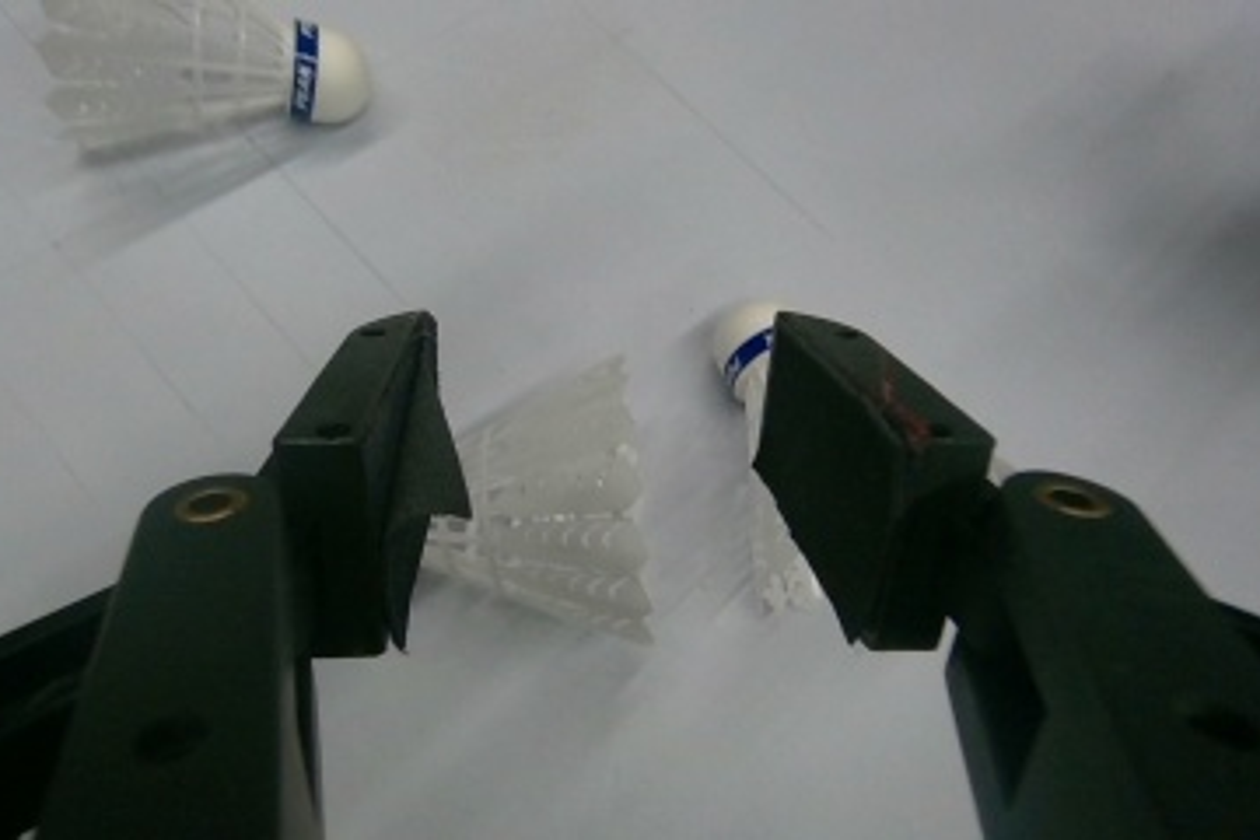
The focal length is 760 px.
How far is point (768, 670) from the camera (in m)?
0.19
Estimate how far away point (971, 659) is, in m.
0.07
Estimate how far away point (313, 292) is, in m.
0.21
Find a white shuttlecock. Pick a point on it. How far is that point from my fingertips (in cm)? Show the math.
Where the fingertips would meet: at (598, 387), depth ≈ 10.8 cm
White shuttlecock: at (162, 64), depth ≈ 18.7 cm
Forward = object depth - fingertip depth = 18.7 - 10.8 = 7.9 cm
Right of the fingertips ≈ -10.5 cm
Down from the fingertips ≈ -8.4 cm
Straight-line distance = √(forward² + right² + down²) = √(7.9² + (-10.5)² + (-8.4)²) = 15.6 cm
